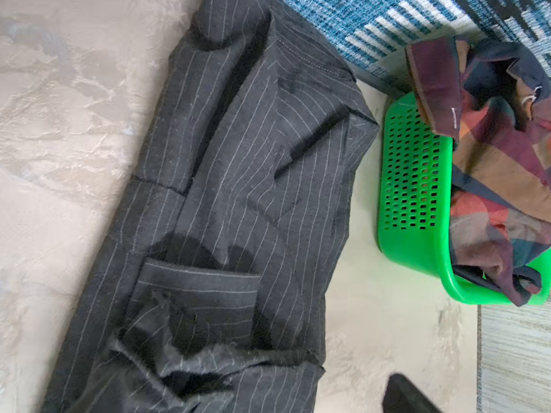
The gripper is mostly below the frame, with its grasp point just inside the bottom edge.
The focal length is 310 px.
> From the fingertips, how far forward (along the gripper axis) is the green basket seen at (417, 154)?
11in
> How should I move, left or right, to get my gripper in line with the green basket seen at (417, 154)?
Right
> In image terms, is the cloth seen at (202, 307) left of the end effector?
Yes
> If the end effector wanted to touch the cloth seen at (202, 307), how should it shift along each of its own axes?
Left by 1in / down by 3in / forward by 4in
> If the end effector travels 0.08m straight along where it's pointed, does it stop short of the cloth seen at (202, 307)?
Yes
